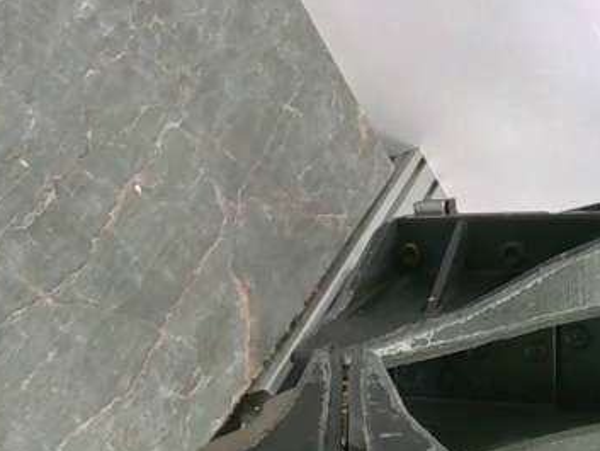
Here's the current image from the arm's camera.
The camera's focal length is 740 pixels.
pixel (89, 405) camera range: 42 cm
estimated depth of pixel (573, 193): 76 cm
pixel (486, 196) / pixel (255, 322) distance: 37 cm
